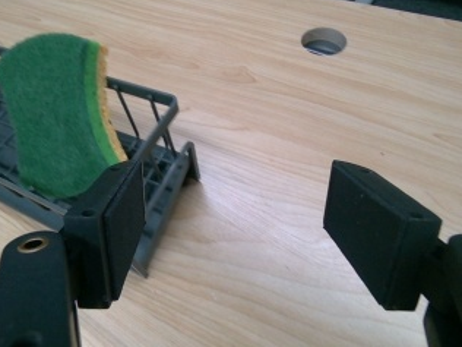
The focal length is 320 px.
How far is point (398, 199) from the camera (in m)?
0.077
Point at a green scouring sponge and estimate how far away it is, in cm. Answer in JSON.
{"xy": [50, 71], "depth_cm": 19.1}
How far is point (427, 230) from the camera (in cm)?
6.9
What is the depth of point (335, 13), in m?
0.383
